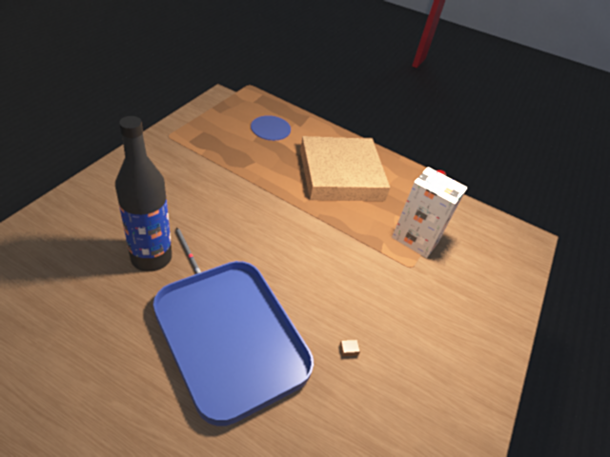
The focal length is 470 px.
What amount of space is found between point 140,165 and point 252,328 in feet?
1.071

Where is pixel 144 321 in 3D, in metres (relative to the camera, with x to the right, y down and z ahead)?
(-0.271, 0.157, 0.790)

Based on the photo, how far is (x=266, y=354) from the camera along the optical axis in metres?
0.777

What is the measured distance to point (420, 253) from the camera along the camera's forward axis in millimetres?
979

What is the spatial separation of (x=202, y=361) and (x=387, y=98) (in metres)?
2.186

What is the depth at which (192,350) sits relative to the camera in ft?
2.503

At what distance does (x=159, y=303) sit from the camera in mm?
815

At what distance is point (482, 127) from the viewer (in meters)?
2.558

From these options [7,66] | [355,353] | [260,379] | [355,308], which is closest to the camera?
[260,379]

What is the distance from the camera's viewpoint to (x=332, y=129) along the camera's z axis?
124.6 cm

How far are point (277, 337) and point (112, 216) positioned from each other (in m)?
0.421

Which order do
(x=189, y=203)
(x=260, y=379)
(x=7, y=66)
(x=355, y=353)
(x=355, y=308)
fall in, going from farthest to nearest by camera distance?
(x=7, y=66) → (x=189, y=203) → (x=355, y=308) → (x=355, y=353) → (x=260, y=379)

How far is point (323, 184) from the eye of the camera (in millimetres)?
1025

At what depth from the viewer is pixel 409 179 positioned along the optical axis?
1149 mm

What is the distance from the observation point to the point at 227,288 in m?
0.854

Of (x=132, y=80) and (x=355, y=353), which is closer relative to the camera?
(x=355, y=353)

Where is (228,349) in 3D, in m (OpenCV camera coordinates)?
(-0.127, 0.201, 0.773)

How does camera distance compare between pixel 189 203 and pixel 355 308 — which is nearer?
pixel 355 308

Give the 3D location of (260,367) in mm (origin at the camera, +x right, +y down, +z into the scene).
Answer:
(-72, 225, 760)

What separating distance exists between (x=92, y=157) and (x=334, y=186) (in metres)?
1.350

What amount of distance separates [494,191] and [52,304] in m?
1.933

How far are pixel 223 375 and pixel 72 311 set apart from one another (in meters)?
0.279
